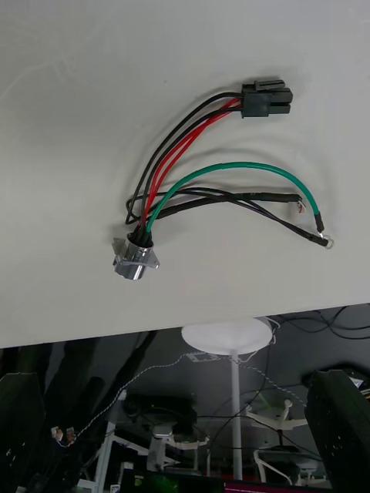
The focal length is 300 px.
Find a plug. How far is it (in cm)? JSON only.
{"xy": [266, 99], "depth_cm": 14.4}
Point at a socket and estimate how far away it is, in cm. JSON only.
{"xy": [134, 257], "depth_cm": 22.5}
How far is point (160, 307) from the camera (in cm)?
28.4
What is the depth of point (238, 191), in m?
0.185
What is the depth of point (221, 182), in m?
0.181
